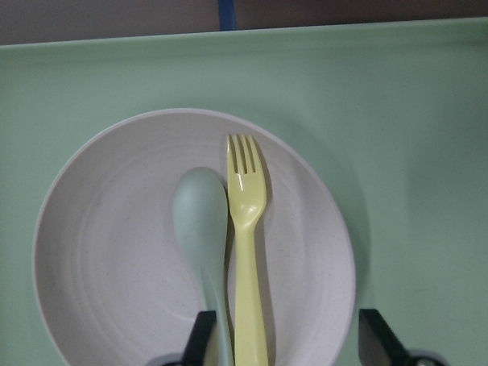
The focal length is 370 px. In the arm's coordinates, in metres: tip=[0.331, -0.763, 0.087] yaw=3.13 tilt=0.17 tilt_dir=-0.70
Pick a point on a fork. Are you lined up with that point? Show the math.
Fork: pixel (246, 176)
Going straight down, the gripper lands at: (295, 285)
Gap right in the image ≈ -0.028 m
Gap up in the image ≈ 0.069 m
Image right, in the arm's axes = (cos(yaw), sin(yaw)) = (cos(3.13), sin(3.13)) = (-1.000, 0.012)
Image up, in the arm's axes = (-sin(yaw), cos(yaw)) = (-0.012, -1.000)
Move = gap right * image right + gap up * image up = -0.028 * (-1.000, 0.012) + 0.069 * (-0.012, -1.000) = (0.027, -0.069) m
Target = tip + move = (0.331, -0.763) + (0.027, -0.069) = (0.358, -0.832) m
Distance to move = sqrt(0.027^2 + (-0.069)^2) = 0.074 m
Lined up (within 0.02 m)? 0.074 >= 0.02, so no
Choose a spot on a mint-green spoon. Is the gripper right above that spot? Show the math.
Mint-green spoon: pixel (199, 209)
Going straight down, the gripper lands at: (295, 285)
Gap right in the image ≈ -0.056 m
Gap up in the image ≈ 0.050 m
Image right, in the arm's axes = (cos(yaw), sin(yaw)) = (cos(3.13), sin(3.13)) = (-1.000, 0.012)
Image up, in the arm's axes = (-sin(yaw), cos(yaw)) = (-0.012, -1.000)
Move = gap right * image right + gap up * image up = -0.056 * (-1.000, 0.012) + 0.050 * (-0.012, -1.000) = (0.055, -0.051) m
Target = tip + move = (0.331, -0.763) + (0.055, -0.051) = (0.386, -0.814) m
Distance to move = sqrt(0.055^2 + (-0.051)^2) = 0.075 m
Lined up (within 0.02 m)? 0.075 >= 0.02, so no
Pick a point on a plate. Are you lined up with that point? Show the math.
Plate: pixel (118, 296)
Going straight down, the gripper lands at: (295, 285)
Gap right in the image ≈ -0.119 m
Gap up in the image ≈ -0.008 m
Image right, in the arm's axes = (cos(yaw), sin(yaw)) = (cos(3.13), sin(3.13)) = (-1.000, 0.012)
Image up, in the arm's axes = (-sin(yaw), cos(yaw)) = (-0.012, -1.000)
Move = gap right * image right + gap up * image up = -0.119 * (-1.000, 0.012) + (-0.008) * (-0.012, -1.000) = (0.119, 0.007) m
Target = tip + move = (0.331, -0.763) + (0.119, 0.007) = (0.450, -0.756) m
Distance to move = sqrt(0.119^2 + 0.007^2) = 0.119 m
Lined up (within 0.02 m)? 0.119 >= 0.02, so no
